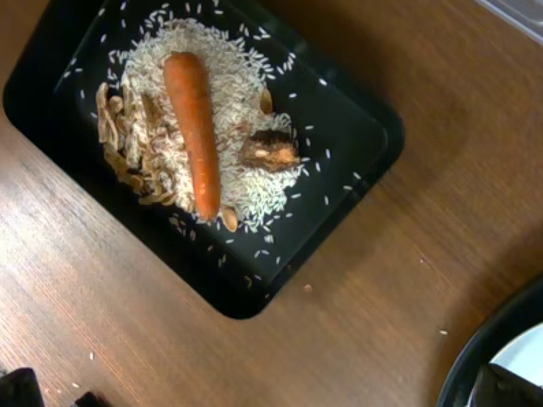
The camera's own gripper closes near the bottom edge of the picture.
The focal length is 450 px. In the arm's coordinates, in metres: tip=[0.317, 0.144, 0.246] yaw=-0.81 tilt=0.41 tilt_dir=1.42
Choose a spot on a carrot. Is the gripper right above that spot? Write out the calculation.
Carrot: at (185, 75)
Spot straight below the gripper: (345, 234)
Error right in the image ≈ -0.115 m
Error up in the image ≈ 0.115 m
Image right, in the arm's axes = (cos(yaw), sin(yaw)) = (cos(-0.81), sin(-0.81)) = (0.689, -0.724)
Image up, in the arm's axes = (-sin(yaw), cos(yaw)) = (0.724, 0.689)
Move = error right × image right + error up × image up = -0.115 × (0.689, -0.724) + 0.115 × (0.724, 0.689) = (0.004, 0.162) m
Target = tip + move = (0.317, 0.144) + (0.004, 0.162) = (0.321, 0.306) m
Distance to move = √(0.004² + 0.162²) = 0.162 m
Lined up (within 0.02 m)? 0.162 ≥ 0.02, so no
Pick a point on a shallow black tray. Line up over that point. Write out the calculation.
Shallow black tray: at (48, 96)
Spot straight below the gripper: (345, 234)
Error right in the image ≈ -0.255 m
Error up in the image ≈ 0.110 m
Image right, in the arm's axes = (cos(yaw), sin(yaw)) = (cos(-0.81), sin(-0.81)) = (0.689, -0.724)
Image up, in the arm's axes = (-sin(yaw), cos(yaw)) = (0.724, 0.689)
Move = error right × image right + error up × image up = -0.255 × (0.689, -0.724) + 0.110 × (0.724, 0.689) = (-0.096, 0.260) m
Target = tip + move = (0.317, 0.144) + (-0.096, 0.260) = (0.221, 0.404) m
Distance to move = √((-0.096)² + 0.260²) = 0.277 m
Already lined up (within 0.02 m)? 0.277 ≥ 0.02, so no
